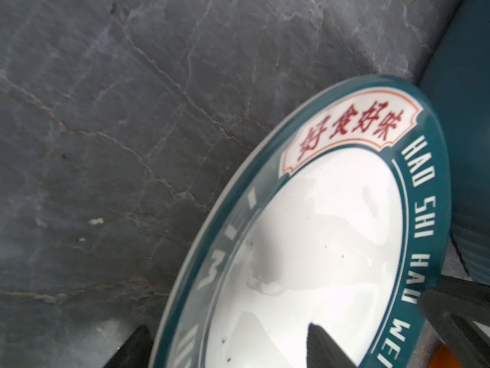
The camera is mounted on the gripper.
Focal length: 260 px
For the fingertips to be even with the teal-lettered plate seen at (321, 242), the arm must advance 4.7 centimetres.
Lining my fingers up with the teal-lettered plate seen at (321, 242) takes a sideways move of 4.9 centimetres to the right.
